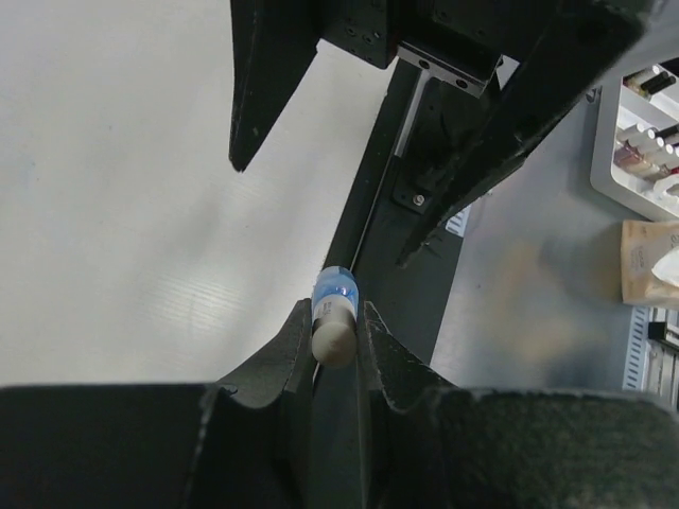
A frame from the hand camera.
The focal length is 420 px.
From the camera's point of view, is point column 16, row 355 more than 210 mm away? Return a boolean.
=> true
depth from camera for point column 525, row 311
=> 57.2 cm
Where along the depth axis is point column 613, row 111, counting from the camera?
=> 64.5 cm
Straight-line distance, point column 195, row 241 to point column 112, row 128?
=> 13.9 cm
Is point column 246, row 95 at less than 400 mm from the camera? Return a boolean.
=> true
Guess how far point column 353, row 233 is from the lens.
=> 49.6 cm
